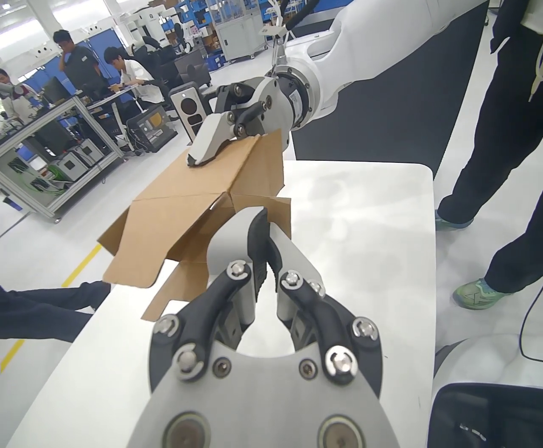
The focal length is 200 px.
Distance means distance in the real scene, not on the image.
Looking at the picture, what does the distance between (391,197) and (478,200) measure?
2.684 ft

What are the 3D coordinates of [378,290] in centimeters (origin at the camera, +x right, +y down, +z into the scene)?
(17.3, 9.7, 30.2)

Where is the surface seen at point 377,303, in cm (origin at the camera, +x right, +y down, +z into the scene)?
(16.6, 11.3, 29.1)

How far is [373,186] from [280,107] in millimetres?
318

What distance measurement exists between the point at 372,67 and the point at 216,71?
5739mm

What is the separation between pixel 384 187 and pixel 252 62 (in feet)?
17.455

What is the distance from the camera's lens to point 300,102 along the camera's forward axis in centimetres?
22.6

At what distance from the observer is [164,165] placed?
231.8 centimetres

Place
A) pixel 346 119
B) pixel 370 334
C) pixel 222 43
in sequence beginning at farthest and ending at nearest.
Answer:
pixel 222 43, pixel 346 119, pixel 370 334

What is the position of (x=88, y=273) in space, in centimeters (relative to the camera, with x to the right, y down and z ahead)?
(-139.3, 37.1, 153.7)

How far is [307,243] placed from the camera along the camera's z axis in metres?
0.390

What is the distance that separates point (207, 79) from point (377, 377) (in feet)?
16.221

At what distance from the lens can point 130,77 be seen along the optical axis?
2.461 metres

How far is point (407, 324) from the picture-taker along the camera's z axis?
263 mm

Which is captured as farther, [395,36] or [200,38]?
[200,38]

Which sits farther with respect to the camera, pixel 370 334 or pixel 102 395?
pixel 102 395

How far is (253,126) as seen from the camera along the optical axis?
0.593 feet

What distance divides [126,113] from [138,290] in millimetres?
3043

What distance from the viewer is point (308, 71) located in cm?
22.3

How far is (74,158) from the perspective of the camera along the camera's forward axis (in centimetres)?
225.5

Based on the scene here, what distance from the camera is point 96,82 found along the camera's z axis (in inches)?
84.61

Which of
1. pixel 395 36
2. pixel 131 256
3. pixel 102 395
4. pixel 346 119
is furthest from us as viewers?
pixel 346 119
